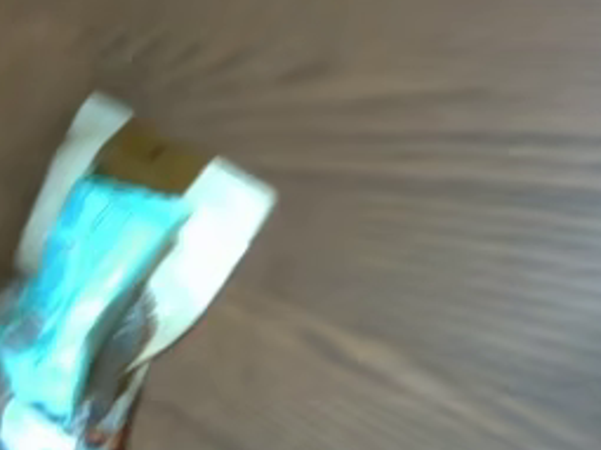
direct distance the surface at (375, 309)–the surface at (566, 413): 8.7 centimeters
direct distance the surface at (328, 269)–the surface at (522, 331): 9.1 centimeters
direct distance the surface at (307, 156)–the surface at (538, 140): 10.8 centimeters
